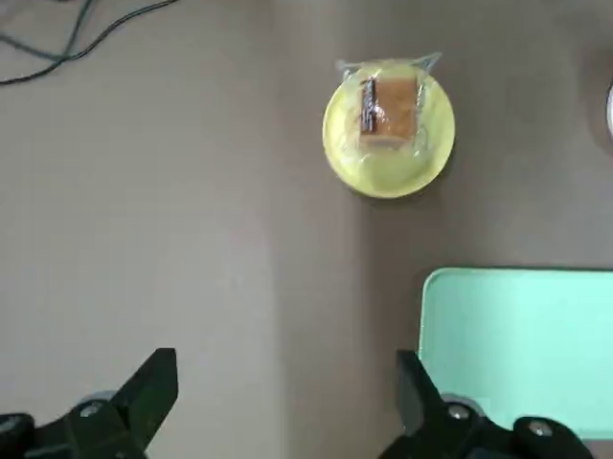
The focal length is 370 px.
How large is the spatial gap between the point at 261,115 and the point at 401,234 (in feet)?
0.893

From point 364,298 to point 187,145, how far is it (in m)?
0.350

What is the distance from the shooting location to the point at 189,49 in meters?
0.533

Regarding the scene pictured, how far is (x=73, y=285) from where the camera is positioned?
1.875 ft

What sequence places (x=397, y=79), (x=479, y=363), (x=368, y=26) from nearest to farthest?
(x=397, y=79) → (x=368, y=26) → (x=479, y=363)

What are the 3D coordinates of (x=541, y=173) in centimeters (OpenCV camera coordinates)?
(34.3, -9.0, 54.2)

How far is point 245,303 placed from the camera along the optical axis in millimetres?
570

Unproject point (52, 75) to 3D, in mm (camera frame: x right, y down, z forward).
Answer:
(-375, -235, 540)

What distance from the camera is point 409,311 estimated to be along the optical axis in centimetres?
56.6

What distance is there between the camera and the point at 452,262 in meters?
0.557

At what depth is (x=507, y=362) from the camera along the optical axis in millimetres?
569

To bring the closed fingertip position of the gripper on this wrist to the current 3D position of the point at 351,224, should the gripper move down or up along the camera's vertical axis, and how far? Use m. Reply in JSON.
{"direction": "up", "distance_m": 0.066}

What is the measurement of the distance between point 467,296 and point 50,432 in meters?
0.559

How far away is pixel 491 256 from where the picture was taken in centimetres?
55.5

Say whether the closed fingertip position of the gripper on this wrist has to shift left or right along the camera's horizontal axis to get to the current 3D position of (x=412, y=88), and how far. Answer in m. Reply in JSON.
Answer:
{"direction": "right", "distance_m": 0.129}

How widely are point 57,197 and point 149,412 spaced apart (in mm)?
561

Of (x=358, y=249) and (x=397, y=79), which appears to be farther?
(x=358, y=249)

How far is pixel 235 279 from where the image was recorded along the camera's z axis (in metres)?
0.566

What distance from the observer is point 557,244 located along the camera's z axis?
552mm

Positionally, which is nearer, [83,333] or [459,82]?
[459,82]

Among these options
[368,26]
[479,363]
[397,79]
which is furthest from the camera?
[479,363]

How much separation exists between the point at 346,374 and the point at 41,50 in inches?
26.09

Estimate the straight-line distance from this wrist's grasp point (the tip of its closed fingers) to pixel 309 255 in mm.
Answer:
405

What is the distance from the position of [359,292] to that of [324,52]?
356mm

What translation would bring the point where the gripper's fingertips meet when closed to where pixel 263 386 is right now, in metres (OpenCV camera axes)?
(-0.061, 0.189, 0.427)

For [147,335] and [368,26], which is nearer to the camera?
[368,26]

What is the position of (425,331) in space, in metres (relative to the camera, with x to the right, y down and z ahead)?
(0.180, 0.148, 0.567)
